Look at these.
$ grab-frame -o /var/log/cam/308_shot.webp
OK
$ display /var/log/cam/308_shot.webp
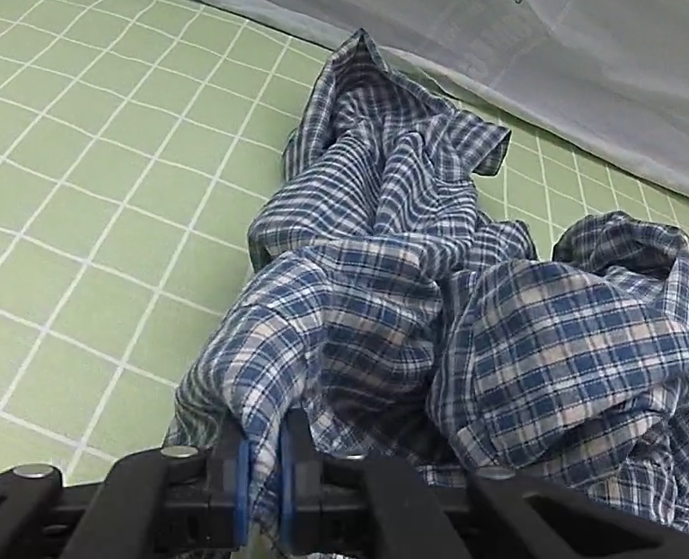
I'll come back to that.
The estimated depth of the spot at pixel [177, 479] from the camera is 4.0 in.
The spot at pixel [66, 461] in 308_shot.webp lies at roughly 9.5 in from the camera.
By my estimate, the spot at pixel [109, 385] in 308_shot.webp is 10.7 in from the camera.
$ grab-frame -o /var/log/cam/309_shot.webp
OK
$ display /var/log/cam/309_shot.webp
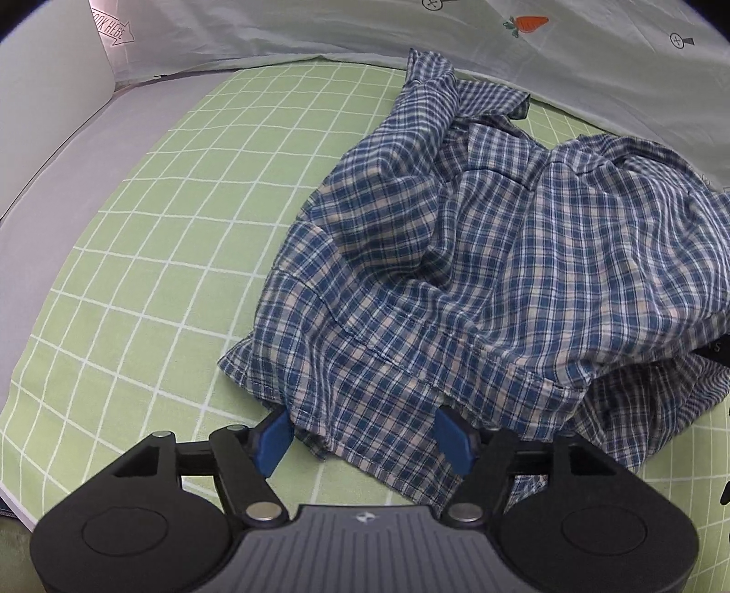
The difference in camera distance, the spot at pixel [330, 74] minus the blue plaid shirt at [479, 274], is 6.0 in.
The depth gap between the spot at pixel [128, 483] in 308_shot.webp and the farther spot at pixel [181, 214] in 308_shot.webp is 10.4 in.
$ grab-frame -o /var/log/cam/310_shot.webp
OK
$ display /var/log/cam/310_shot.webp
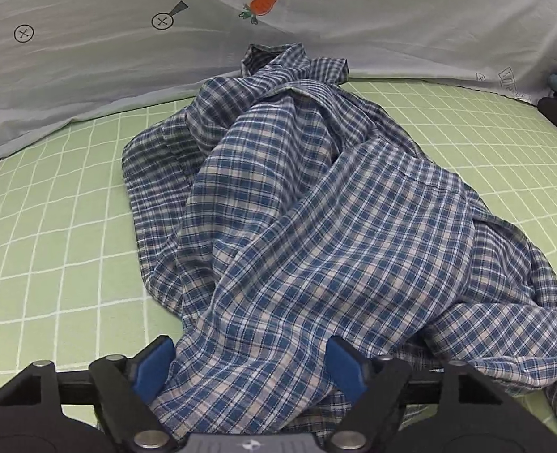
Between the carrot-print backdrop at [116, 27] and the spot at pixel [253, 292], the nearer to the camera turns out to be the spot at pixel [253, 292].
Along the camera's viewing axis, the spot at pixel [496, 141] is 16.5 in out.
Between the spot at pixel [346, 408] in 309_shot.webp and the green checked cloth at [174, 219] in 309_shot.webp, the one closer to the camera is the spot at pixel [346, 408] in 309_shot.webp.
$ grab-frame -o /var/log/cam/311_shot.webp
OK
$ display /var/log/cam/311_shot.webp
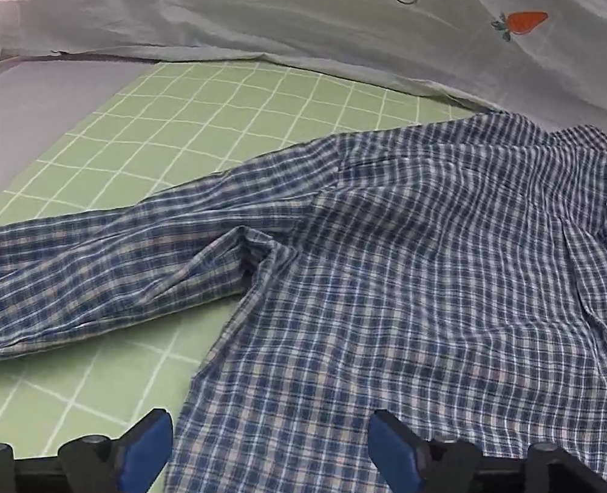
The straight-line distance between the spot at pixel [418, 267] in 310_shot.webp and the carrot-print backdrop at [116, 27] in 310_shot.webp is 17.0 in.
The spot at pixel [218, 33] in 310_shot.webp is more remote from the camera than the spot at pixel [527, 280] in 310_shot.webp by 7.4 in.
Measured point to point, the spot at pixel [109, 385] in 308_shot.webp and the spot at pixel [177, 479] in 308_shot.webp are 7.4 in apart.
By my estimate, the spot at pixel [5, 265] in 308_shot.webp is 11.4 in from the camera.
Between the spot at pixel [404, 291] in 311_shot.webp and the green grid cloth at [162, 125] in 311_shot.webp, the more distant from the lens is the green grid cloth at [162, 125] in 311_shot.webp.
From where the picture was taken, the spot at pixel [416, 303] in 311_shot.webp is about 10.6 in away.
